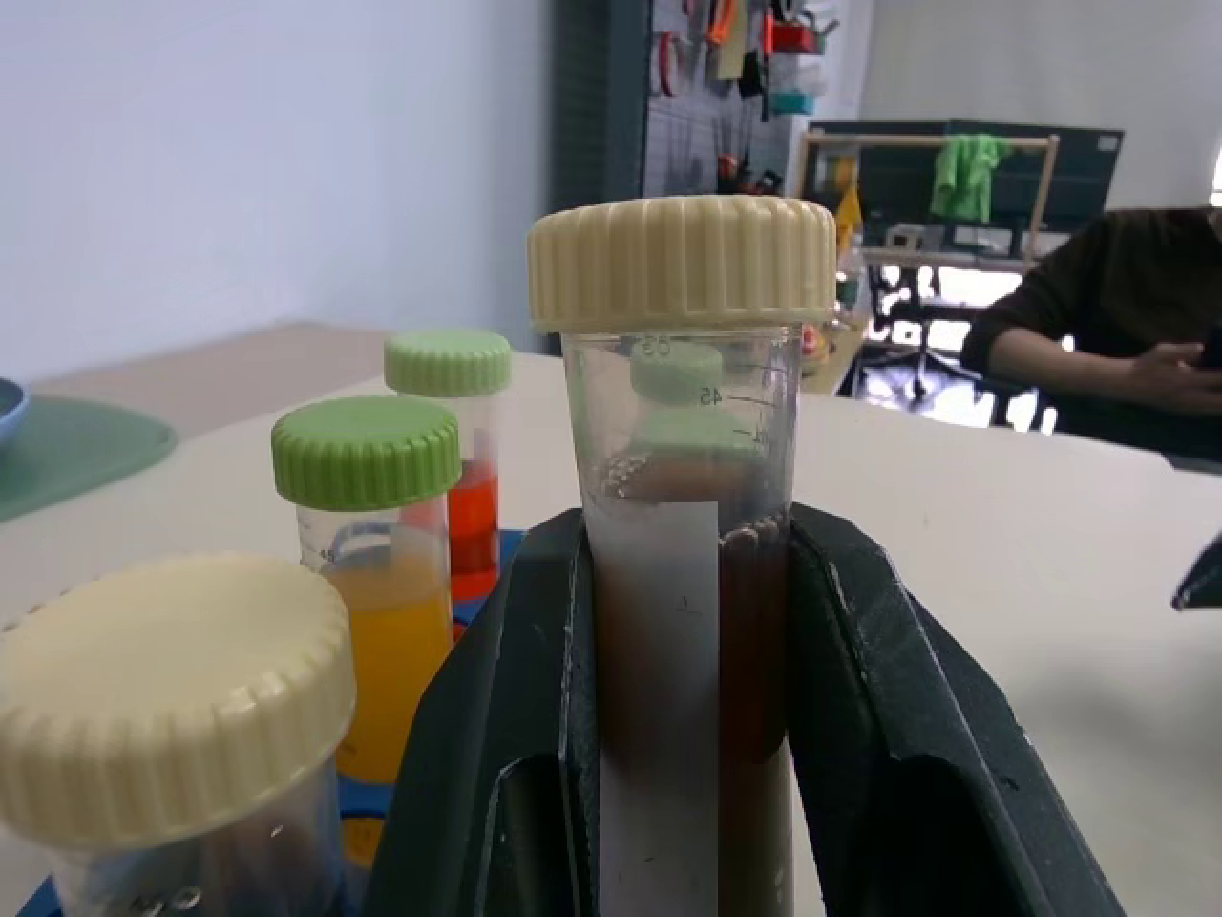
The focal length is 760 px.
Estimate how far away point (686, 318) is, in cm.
7.0
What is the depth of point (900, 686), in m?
0.061
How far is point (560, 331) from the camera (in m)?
0.078
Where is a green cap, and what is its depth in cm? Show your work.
Pixel: (384, 449)
Edges: (273, 462), (459, 444)
Span in pixels = √((459 - 273)² + (462 - 444)²) = 187 px
Physical span ≈ 3.2 cm
Distance = focal length × physical span / span in pixels = 760 × 3.2 / 187 = 13.0 cm
